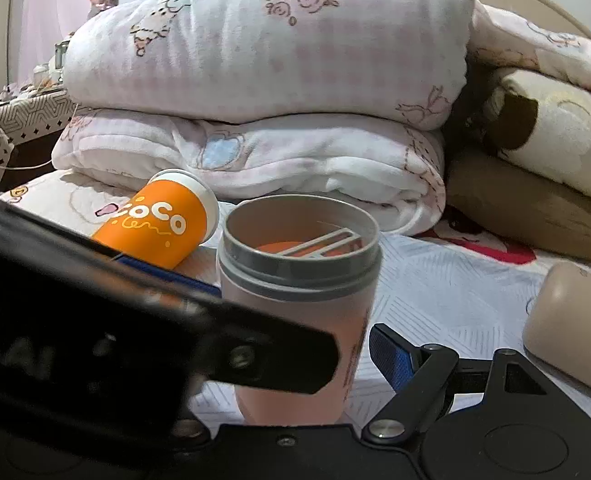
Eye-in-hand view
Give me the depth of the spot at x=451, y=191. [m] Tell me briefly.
Estimated at 0.427 m.

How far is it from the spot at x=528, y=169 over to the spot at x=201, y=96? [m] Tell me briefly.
Approximately 0.465 m.

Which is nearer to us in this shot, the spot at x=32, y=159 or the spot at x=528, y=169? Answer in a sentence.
The closer one is the spot at x=528, y=169.

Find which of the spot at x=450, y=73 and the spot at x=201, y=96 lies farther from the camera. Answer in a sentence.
The spot at x=201, y=96 sits farther back.

